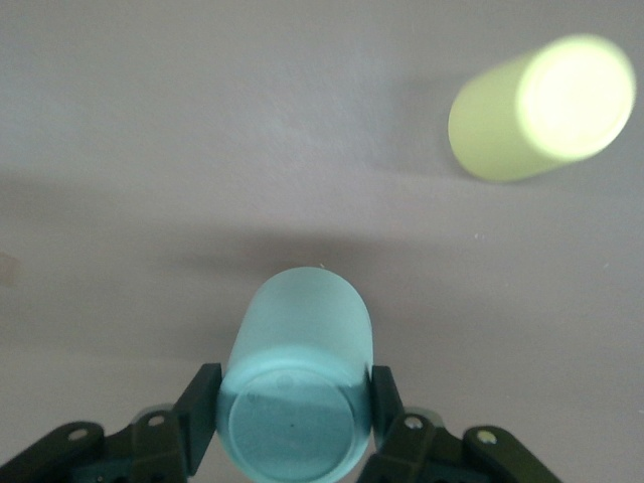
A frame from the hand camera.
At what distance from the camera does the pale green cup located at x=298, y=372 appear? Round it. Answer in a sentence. It's about 13 cm away.
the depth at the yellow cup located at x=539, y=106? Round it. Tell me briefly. 18 cm.
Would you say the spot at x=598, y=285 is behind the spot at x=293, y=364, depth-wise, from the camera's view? Yes
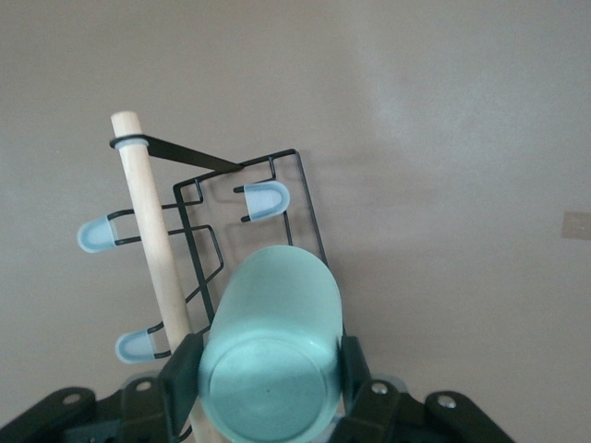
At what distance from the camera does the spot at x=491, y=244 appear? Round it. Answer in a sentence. It's about 32 cm away.
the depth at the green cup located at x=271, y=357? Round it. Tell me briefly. 13 cm.
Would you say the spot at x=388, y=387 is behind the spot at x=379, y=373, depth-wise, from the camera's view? No
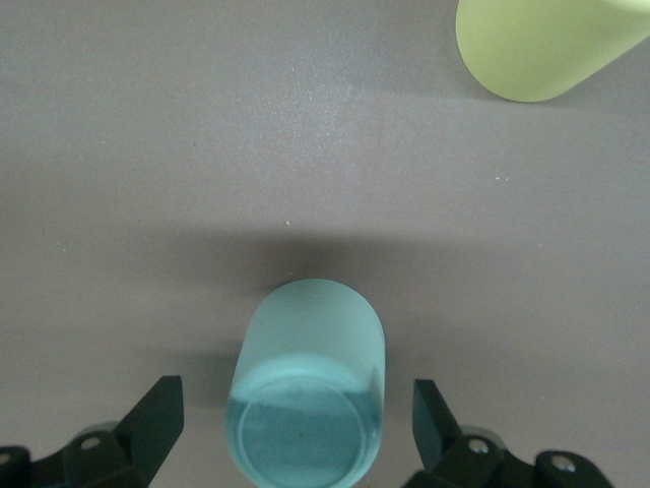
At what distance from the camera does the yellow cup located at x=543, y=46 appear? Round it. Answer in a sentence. It's about 15 cm away.
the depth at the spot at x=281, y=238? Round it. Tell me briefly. 21 cm.
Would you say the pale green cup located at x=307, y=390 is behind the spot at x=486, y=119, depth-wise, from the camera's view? No
